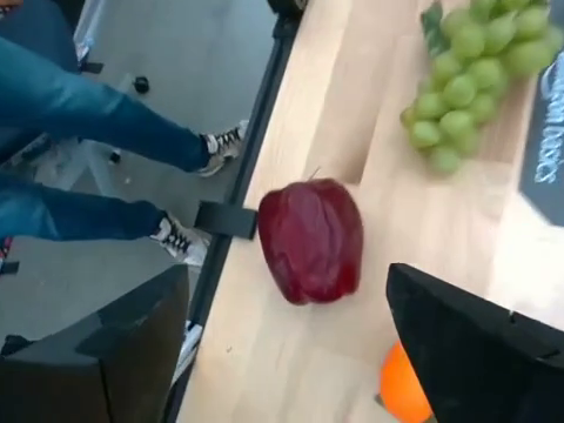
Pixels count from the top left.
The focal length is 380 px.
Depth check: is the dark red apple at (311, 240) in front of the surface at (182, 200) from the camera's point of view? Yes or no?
yes

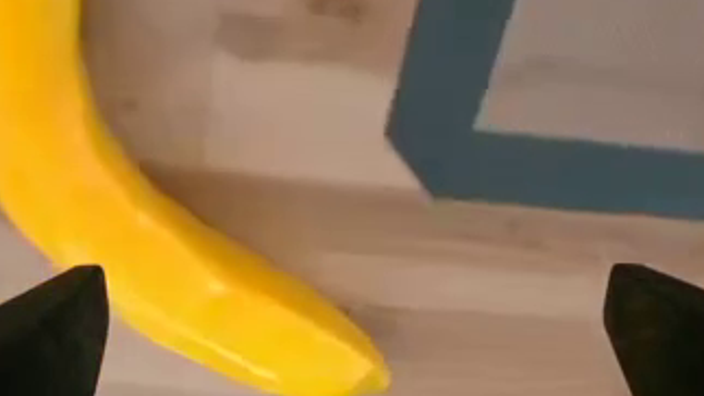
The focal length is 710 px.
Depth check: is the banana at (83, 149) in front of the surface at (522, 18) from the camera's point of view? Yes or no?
yes

